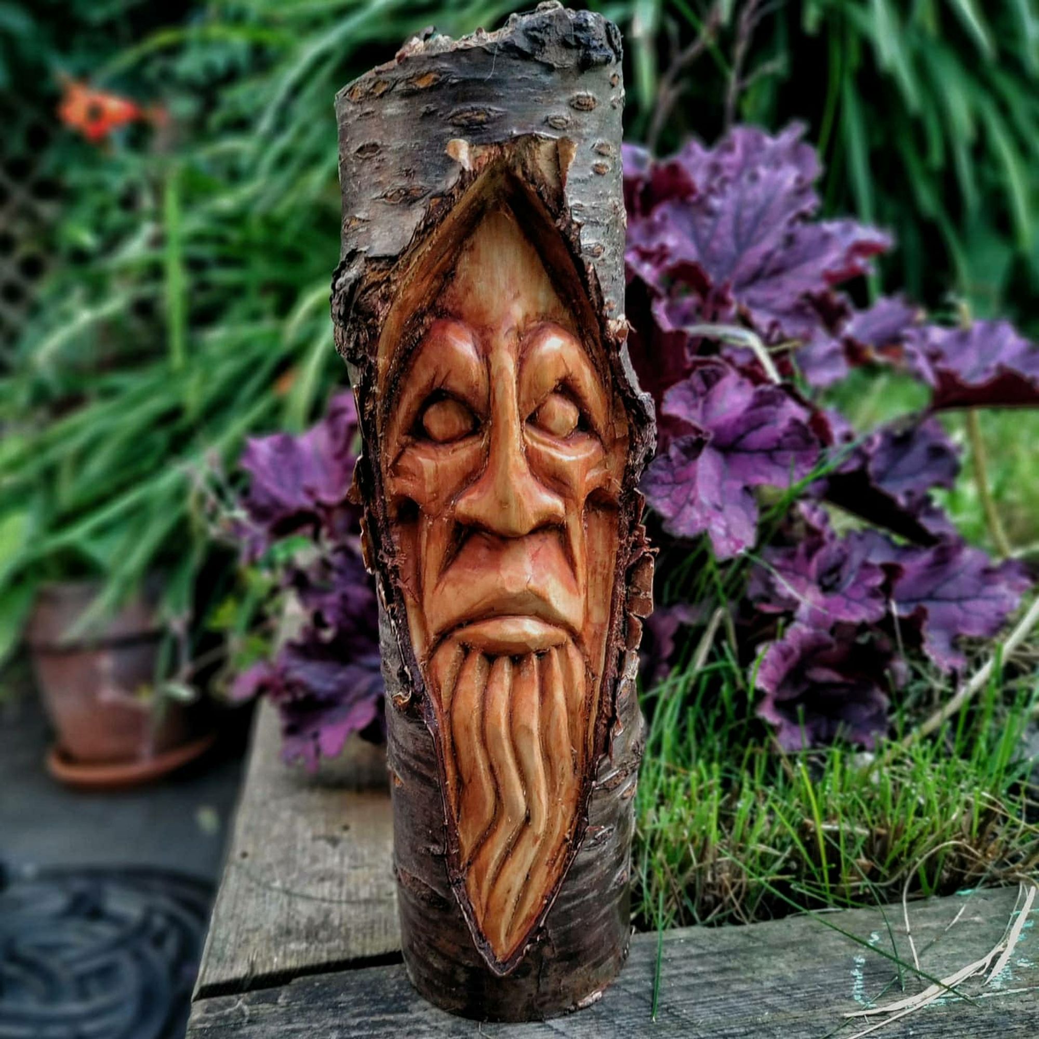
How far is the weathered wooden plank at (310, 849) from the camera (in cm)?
42.9
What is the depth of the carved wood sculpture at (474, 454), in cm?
31.0
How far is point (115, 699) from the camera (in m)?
0.98
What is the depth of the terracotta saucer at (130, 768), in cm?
102.0
